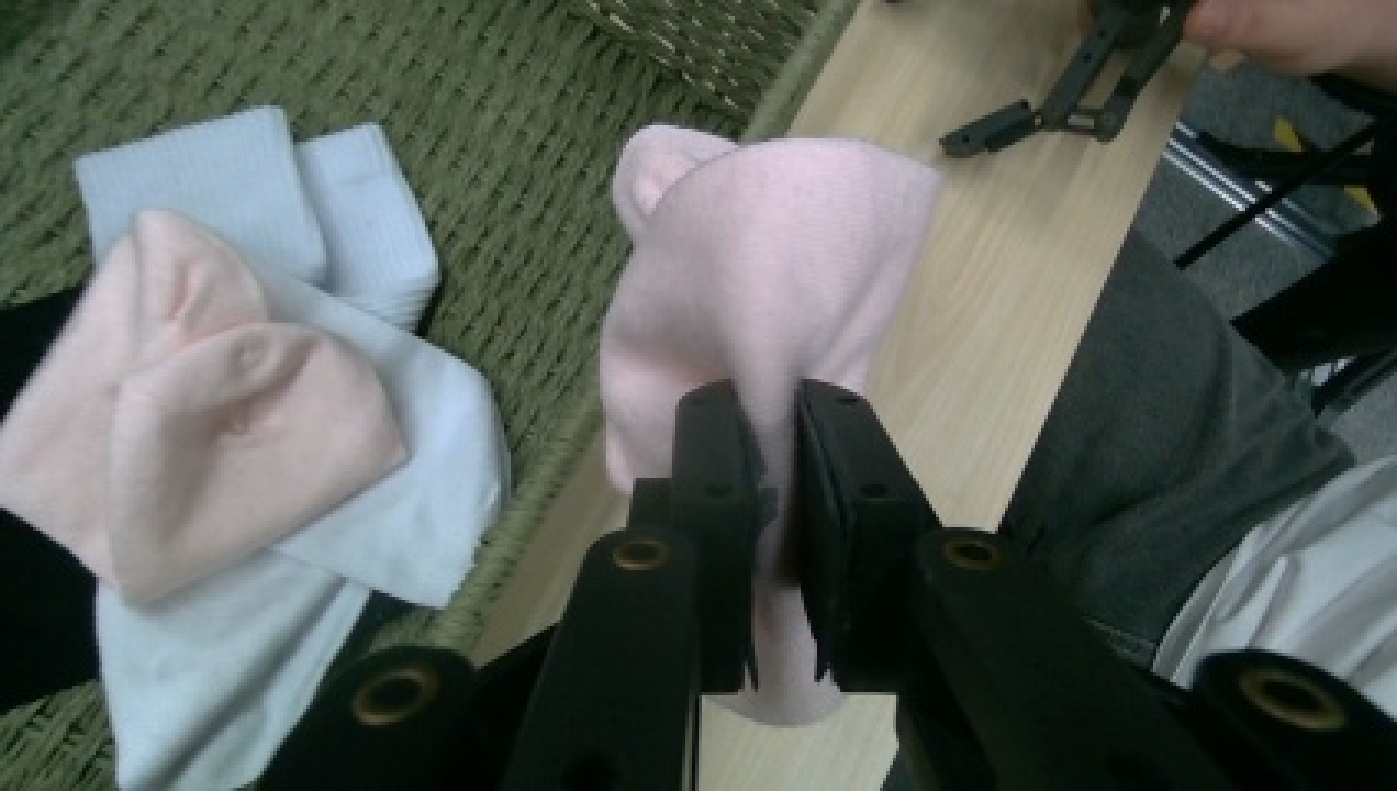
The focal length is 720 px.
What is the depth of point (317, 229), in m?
0.248
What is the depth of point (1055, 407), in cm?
41.9
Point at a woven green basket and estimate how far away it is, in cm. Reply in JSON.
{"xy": [512, 90], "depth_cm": 28.9}
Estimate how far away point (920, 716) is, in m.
0.074
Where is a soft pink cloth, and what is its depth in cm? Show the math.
Pixel: (202, 423)
Edge pixels: (98, 572), (278, 324)
Span in the image = √((278 − 98)² + (572 − 324)²) = 306 px
Physical span ≈ 8.7 cm
Depth = focal length × physical span ÷ span in the image = 720 × 8.7 ÷ 306 = 20.5 cm
